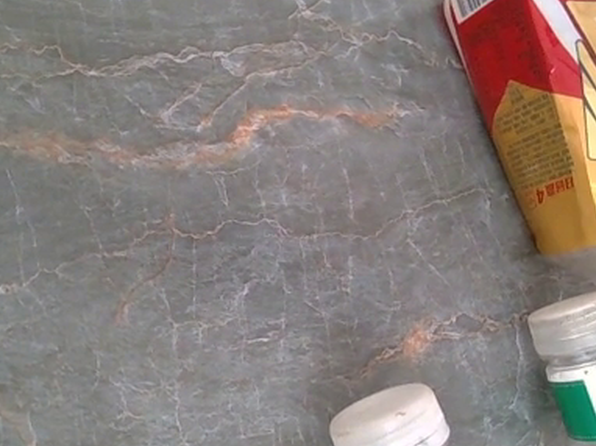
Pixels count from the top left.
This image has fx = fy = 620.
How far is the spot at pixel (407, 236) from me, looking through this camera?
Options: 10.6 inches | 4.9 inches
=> 10.6 inches
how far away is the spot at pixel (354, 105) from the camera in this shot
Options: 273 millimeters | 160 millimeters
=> 273 millimeters
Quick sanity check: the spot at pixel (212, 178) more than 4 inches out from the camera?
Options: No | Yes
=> Yes
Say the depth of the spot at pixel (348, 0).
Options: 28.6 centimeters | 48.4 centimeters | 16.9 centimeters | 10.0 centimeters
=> 28.6 centimeters
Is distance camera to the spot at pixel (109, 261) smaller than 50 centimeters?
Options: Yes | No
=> Yes
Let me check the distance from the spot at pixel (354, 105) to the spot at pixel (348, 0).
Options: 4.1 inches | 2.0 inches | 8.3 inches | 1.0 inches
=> 2.0 inches
